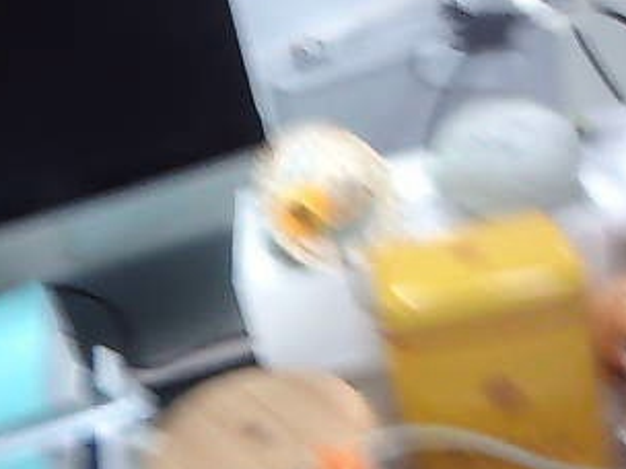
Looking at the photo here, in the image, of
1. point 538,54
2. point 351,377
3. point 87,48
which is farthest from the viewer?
point 538,54

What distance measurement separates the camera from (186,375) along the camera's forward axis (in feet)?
1.973

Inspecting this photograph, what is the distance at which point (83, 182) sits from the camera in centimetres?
42.7

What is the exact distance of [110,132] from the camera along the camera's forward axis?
423mm

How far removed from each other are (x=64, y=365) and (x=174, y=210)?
15.8 cm

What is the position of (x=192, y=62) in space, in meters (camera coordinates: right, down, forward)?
(-0.054, -0.077, 0.422)

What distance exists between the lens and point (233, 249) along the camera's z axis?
2.078 feet

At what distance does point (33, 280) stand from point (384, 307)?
30.4 centimetres

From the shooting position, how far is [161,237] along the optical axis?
2.034 ft

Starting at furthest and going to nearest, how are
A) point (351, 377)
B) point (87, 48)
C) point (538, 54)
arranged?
point (538, 54) → point (351, 377) → point (87, 48)

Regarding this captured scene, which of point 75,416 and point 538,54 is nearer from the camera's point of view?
point 75,416

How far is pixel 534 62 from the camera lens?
0.616 metres

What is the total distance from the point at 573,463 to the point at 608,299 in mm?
75

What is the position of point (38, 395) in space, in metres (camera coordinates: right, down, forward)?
(-0.133, 0.078, 0.441)

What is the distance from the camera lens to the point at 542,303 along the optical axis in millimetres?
389

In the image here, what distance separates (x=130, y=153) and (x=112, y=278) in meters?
0.211

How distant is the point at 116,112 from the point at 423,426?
7.71 inches

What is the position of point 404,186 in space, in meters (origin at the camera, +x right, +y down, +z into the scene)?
(0.049, -0.026, 0.513)

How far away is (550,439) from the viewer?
41.5 centimetres

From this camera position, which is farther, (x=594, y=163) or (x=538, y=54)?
(x=538, y=54)

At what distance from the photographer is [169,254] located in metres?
0.625

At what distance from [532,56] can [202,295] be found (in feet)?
0.863

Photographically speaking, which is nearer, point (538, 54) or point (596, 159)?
point (596, 159)
